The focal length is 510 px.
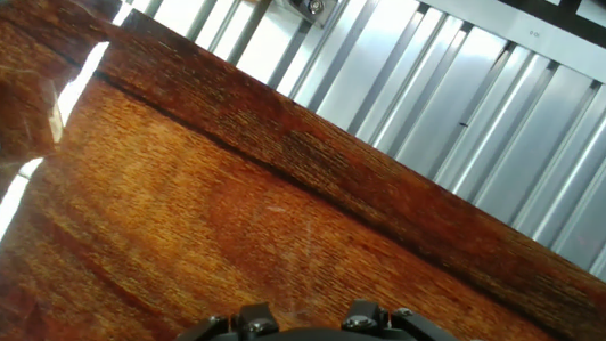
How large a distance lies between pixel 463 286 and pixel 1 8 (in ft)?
1.528

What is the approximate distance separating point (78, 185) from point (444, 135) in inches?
12.72

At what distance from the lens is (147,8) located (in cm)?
44.8

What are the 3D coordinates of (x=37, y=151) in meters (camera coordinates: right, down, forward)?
(-0.232, -0.017, 0.459)

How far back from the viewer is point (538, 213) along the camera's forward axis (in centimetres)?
44.2

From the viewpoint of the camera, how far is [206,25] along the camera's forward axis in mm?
446

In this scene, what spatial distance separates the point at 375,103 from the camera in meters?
0.443

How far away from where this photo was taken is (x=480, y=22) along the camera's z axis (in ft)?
1.417

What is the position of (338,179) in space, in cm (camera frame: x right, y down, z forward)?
(3.1, 0.8, 44.7)

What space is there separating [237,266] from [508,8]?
32.1 cm

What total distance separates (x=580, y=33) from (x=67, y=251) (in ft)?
1.576

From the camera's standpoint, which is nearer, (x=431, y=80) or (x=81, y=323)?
(x=431, y=80)

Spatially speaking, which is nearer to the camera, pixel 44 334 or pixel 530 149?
pixel 530 149

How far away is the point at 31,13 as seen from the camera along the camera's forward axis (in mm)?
451

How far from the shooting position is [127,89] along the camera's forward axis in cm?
45.1

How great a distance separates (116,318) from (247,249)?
133mm

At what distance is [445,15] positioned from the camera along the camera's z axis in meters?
0.436

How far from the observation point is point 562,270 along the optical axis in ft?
1.448

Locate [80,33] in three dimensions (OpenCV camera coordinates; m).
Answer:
(-0.191, -0.118, 0.450)

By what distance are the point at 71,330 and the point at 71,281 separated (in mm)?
44
